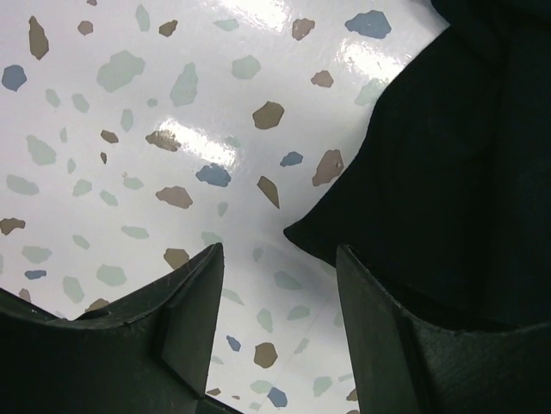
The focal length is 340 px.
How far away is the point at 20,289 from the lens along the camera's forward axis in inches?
8.67

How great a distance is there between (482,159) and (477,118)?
0.71 inches

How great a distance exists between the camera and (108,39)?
168 mm

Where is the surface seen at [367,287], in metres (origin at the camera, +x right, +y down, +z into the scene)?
(0.024, 0.021, 0.095)

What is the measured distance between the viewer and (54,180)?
0.194m

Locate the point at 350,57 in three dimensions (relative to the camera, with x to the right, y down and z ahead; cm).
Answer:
(3.1, -7.1, 15.4)

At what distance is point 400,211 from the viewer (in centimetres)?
16.9

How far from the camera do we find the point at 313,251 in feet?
0.599

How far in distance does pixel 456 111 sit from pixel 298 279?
0.374 ft

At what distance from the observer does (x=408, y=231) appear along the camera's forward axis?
0.171 metres

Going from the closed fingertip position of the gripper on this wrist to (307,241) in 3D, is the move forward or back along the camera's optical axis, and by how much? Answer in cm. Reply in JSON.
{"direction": "forward", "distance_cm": 3.2}

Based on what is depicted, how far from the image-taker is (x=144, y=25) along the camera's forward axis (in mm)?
164

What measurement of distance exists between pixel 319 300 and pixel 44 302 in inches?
7.10

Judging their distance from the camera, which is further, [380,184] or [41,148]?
[41,148]

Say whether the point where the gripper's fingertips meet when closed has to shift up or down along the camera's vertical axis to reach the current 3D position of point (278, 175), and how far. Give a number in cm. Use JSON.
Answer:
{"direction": "up", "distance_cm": 3.7}

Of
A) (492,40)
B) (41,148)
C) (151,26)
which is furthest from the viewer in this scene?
(41,148)

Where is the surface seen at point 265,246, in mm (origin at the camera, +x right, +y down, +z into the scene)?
(-9, 19, 186)

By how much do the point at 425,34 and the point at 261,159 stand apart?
3.68 inches

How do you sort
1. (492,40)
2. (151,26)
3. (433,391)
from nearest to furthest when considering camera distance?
(433,391) → (492,40) → (151,26)

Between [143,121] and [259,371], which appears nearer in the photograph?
[143,121]

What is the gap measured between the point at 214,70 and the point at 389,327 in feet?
0.467

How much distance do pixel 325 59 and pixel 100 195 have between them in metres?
0.143

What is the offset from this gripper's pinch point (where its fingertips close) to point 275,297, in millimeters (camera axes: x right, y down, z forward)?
(-2, 31, 45)

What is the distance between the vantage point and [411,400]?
0.068 metres

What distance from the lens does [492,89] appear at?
14.3 cm

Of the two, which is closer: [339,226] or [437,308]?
[437,308]

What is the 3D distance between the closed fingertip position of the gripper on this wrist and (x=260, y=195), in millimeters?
41
